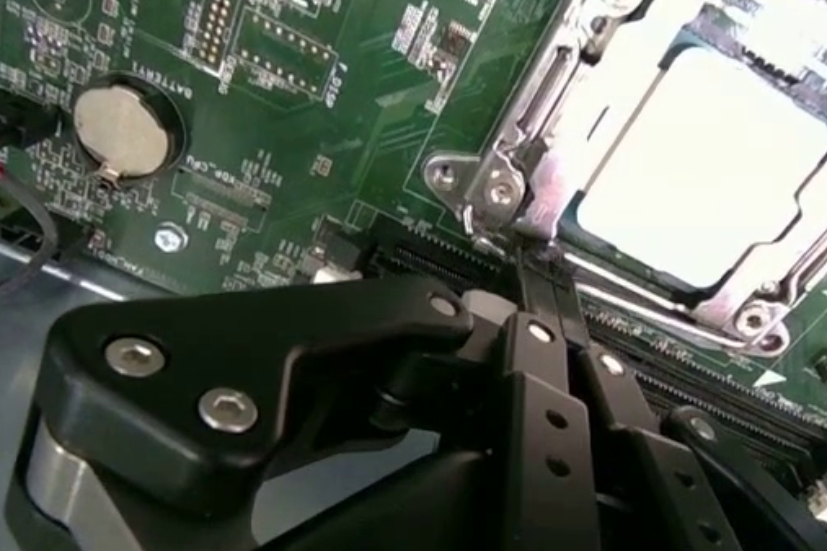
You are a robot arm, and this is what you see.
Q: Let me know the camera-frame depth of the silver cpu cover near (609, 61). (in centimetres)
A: about 12.5 centimetres
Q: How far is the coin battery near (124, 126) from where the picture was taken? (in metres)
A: about 0.137 metres
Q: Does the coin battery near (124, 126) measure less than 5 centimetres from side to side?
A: yes
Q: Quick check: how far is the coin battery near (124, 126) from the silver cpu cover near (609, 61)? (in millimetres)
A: about 102 millimetres
